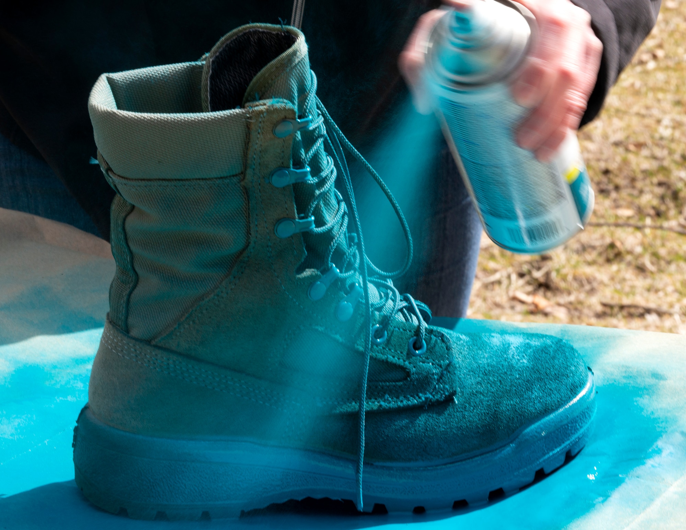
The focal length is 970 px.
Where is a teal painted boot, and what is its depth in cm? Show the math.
Location: (284, 317)
Edges: (90, 99), (452, 502)
Apparent size = sqrt((452 - 90)**2 + (502 - 99)**2) = 542 px
True size ~ 32.5 cm
Distance = focal length * true size / apparent size = 970 * 32.5 / 542 = 58.2 cm
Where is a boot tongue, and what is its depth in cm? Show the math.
Location: (280, 80)
Edges: (241, 26), (338, 261)
Apparent size = sqrt((338 - 241)**2 + (261 - 26)**2) = 254 px
True size ~ 15.1 cm
Distance = focal length * true size / apparent size = 970 * 15.1 / 254 = 57.7 cm
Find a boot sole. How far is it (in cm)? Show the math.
Location: (304, 471)
Edges: (77, 479), (583, 442)
Apparent size = sqrt((583 - 77)**2 + (479 - 442)**2) = 507 px
True size ~ 31.0 cm
Distance = focal length * true size / apparent size = 970 * 31.0 / 507 = 59.3 cm
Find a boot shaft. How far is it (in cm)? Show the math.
Location: (204, 170)
Edges: (130, 332), (267, 25)
Apparent size = sqrt((267 - 130)**2 + (332 - 25)**2) = 336 px
True size ~ 19.3 cm
Distance = focal length * true size / apparent size = 970 * 19.3 / 336 = 55.7 cm
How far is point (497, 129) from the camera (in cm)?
56.8
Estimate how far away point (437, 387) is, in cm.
60.5
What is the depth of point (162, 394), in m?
0.572
